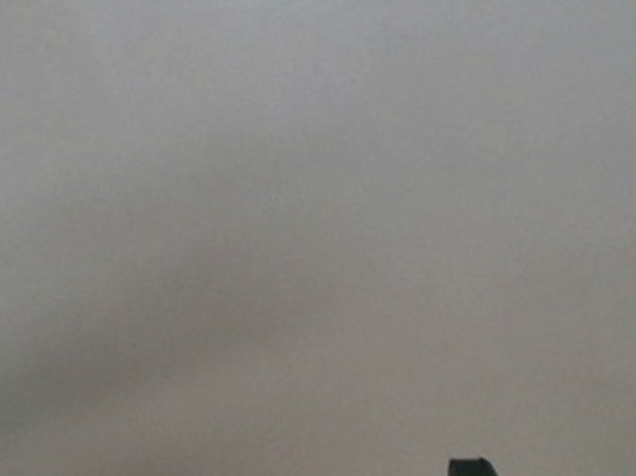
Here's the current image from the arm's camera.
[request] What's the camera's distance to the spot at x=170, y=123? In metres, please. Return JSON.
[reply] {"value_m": 0.604}
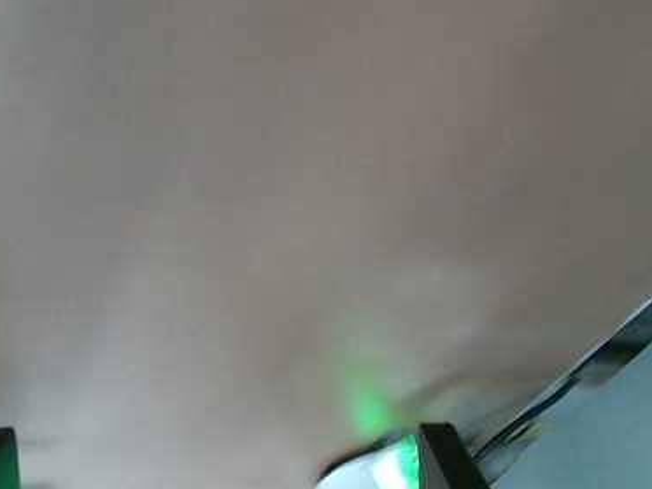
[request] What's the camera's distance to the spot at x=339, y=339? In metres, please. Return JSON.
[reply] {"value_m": 0.713}
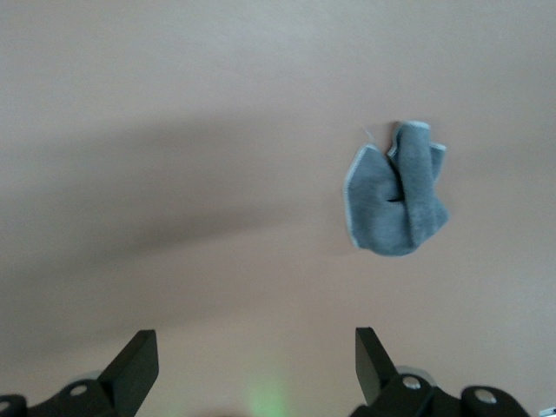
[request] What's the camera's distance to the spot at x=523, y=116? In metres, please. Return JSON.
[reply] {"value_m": 0.429}
